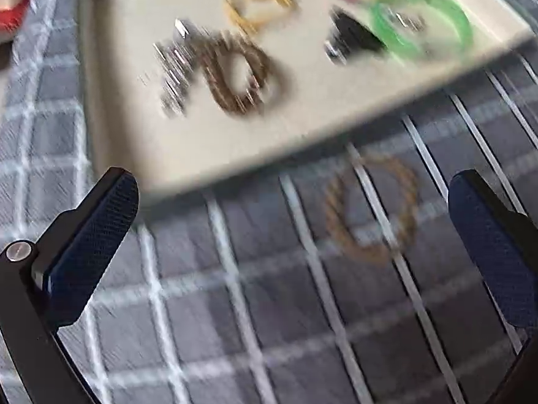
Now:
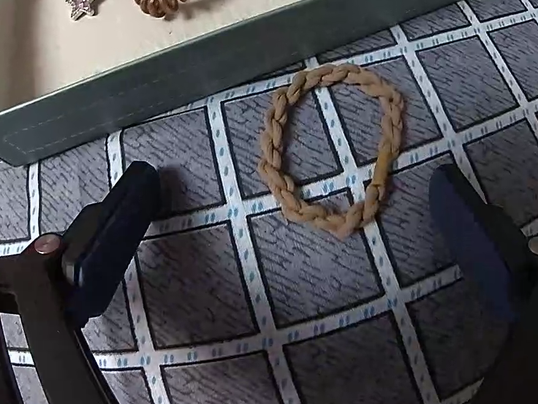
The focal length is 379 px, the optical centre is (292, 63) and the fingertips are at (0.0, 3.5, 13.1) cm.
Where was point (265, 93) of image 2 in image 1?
[324, 174]
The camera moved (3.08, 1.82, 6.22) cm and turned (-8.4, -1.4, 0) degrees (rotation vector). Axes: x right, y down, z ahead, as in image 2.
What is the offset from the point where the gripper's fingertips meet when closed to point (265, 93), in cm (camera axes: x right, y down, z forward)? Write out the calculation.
In image 1: (324, 174)
Lens distortion: small
Without the rotation = (324, 174) rotated by (8.4, 1.4, 0) degrees = (332, 116)
Shift in x = 332 − 265 = 67 px
Pixels from centre = 332 − 292 = 40 px
Depth = (focal length × move right − pixels from centre × move ahead) / shift = (379 × 3.08 − 40 × 6.22) / 67 = (1167.32 − 248.8) / 67 = 918.52 / 67 = 13.7 cm
Right of the camera = (x − centre x) × depth / focal length = (265 − 292) × 13.7 / 379 = -1.0 cm
Down from the camera = (y − centre y) × depth / focal length = (93 − 63) × 13.7 / 379 = 1.1 cm
Offset = (right, down, depth) − fingertips = (-1.0, 1.1, 13.7) − (0.0, 3.5, 13.1) = (-1.0, -2.4, 0.6) cm
Is that point where the fingertips would close? no
